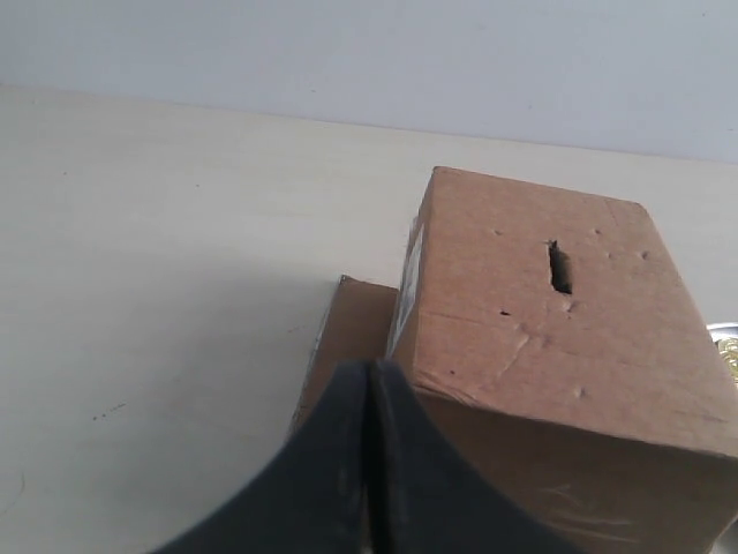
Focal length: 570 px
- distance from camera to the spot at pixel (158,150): 56.2 cm.
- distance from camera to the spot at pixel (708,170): 68.3 cm.
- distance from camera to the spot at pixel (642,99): 65.5 cm.
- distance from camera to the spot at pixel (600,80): 64.1 cm.
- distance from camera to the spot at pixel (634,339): 25.0 cm.
